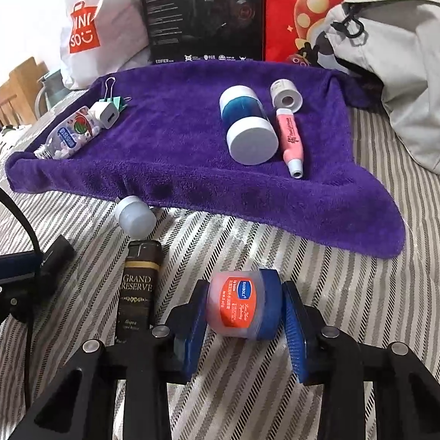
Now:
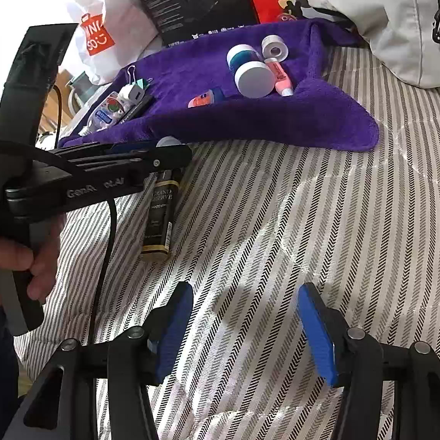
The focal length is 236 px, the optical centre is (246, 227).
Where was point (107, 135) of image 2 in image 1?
[66, 170]
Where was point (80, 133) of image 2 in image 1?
[36, 153]
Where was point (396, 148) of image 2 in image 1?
[416, 252]
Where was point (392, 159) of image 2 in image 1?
[412, 267]
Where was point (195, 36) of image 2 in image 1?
[188, 57]
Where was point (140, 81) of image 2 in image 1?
[116, 99]
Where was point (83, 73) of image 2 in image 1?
[58, 72]
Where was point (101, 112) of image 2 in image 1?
[66, 130]
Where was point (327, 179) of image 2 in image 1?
[351, 294]
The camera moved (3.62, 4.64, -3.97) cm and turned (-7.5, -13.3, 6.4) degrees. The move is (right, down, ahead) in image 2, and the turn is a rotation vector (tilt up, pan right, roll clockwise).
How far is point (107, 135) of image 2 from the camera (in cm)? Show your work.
Same point in image 1: (66, 170)
Lens distortion: too large to triangulate
Depth by eye ≈ 21.0 cm
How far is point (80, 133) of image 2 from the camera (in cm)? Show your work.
Same point in image 1: (36, 153)
Lens distortion: too large to triangulate
Depth by eye ≈ 23.9 cm
